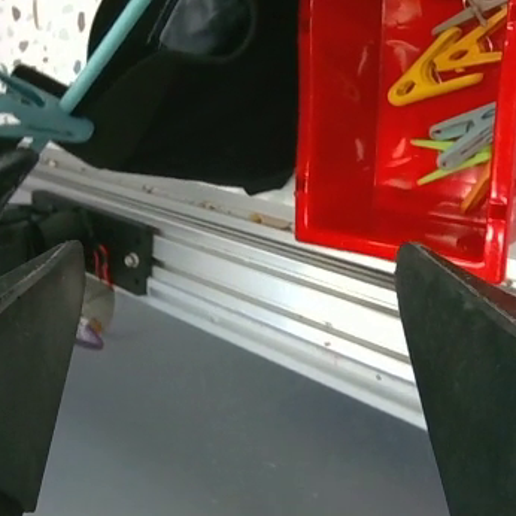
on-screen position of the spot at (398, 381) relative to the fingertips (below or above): Below.
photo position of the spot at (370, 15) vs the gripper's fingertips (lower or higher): Higher.
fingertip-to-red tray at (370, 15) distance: 257 millimetres.
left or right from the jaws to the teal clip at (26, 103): Left.
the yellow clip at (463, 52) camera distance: 337 millimetres.
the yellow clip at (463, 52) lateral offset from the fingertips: 127 millimetres right.
